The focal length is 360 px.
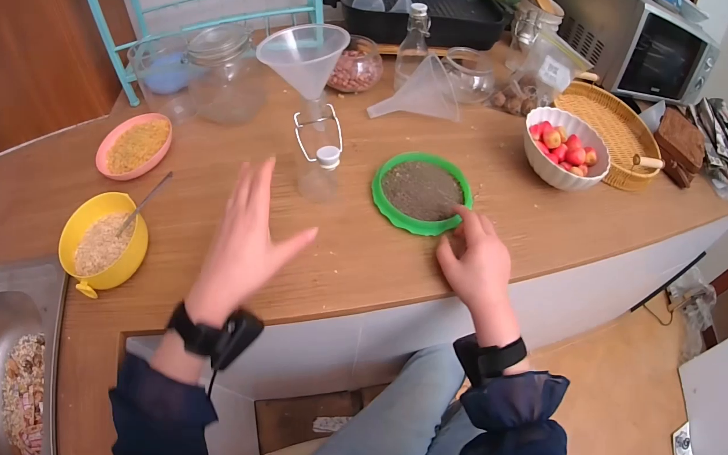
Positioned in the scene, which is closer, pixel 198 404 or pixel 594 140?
pixel 198 404

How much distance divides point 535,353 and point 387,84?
1.108 metres

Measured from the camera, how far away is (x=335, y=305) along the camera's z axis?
38.3cm

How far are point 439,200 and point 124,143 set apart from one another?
49.5cm

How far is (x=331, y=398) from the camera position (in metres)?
0.983

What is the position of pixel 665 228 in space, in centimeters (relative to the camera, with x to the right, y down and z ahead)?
(52.5, 0.2, 44.9)

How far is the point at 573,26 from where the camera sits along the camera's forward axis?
2.228 feet

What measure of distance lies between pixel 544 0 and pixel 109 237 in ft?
3.159

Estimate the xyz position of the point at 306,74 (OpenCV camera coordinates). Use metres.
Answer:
(-0.055, -0.150, 0.323)

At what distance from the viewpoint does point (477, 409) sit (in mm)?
348

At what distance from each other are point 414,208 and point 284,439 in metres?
0.829

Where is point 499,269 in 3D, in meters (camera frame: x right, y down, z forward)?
(0.152, 0.046, 0.375)

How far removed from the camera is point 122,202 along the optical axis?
37.3 centimetres

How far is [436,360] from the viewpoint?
2.085ft

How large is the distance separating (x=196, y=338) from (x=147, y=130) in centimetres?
38.3

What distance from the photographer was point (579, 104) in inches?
24.87

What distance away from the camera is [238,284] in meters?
0.293

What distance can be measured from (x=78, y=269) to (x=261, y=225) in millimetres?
282

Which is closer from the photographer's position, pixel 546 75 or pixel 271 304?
pixel 271 304

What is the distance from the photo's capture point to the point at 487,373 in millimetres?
343
